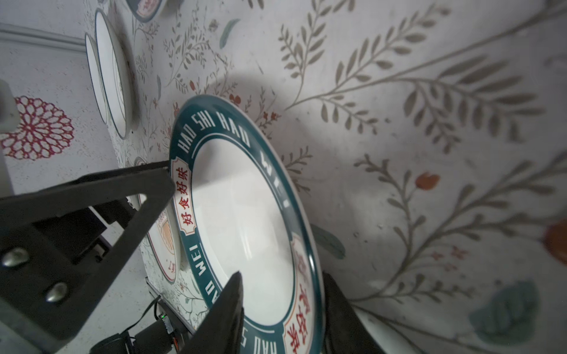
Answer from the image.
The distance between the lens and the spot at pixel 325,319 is 78 millimetres.
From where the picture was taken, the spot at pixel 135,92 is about 304 millimetres away.
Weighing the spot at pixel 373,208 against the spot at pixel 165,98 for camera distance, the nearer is the spot at pixel 373,208.
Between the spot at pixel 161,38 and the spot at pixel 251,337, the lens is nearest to the spot at pixel 251,337.
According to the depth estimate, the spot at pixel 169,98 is 209 millimetres from the camera.
